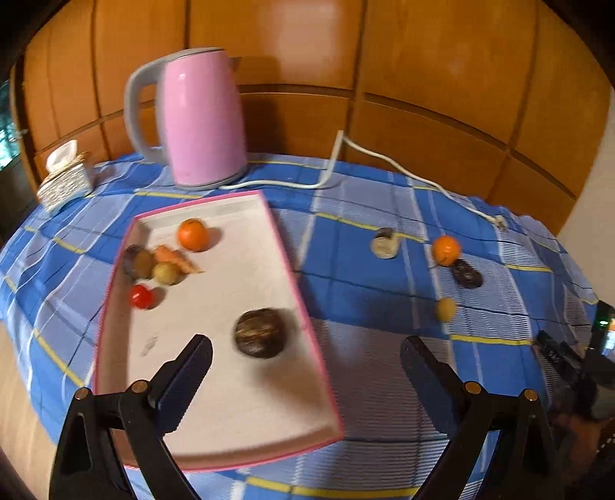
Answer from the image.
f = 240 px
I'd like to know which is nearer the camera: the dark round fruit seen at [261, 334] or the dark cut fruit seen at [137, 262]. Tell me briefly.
The dark round fruit is closest.
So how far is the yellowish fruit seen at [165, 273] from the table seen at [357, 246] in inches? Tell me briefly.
~8.9 inches
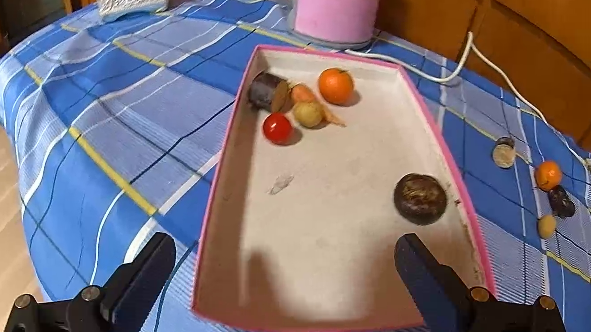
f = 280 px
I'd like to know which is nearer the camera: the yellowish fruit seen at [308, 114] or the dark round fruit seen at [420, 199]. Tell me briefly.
The dark round fruit is closest.
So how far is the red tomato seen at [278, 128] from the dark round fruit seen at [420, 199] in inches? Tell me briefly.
~5.0 inches
